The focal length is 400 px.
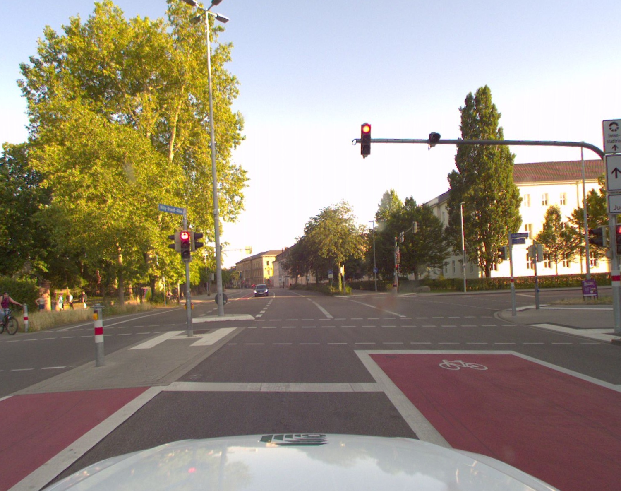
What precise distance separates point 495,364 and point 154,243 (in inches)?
1040

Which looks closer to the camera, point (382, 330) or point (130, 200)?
point (382, 330)

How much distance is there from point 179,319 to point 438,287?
34466mm

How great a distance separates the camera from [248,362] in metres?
7.49

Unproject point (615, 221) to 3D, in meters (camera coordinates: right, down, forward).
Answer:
(29.93, -2.16, 41.80)

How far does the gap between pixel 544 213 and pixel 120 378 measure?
198 ft

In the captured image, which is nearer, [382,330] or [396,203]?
[382,330]

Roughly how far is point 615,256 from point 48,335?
5364 centimetres

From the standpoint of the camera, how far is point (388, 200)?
2290 inches

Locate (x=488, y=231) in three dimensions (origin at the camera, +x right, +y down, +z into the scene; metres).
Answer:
(17.84, -1.30, 42.08)

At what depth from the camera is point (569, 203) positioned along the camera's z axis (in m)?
56.2

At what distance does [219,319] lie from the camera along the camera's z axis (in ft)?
56.7

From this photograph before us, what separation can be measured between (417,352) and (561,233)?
142ft

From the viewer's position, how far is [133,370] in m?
7.11

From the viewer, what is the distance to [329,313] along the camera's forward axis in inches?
787

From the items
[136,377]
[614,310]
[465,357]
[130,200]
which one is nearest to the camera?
[136,377]

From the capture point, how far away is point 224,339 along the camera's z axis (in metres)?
10.8

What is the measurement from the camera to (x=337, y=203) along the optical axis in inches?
1837

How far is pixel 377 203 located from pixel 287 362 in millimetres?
53506

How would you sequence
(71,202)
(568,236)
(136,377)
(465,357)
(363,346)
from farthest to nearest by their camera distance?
1. (568,236)
2. (71,202)
3. (363,346)
4. (465,357)
5. (136,377)

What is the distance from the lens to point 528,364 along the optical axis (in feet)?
24.0

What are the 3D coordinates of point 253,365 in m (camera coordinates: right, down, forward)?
(-1.06, 2.19, 7.21)

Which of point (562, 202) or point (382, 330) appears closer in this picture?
point (382, 330)
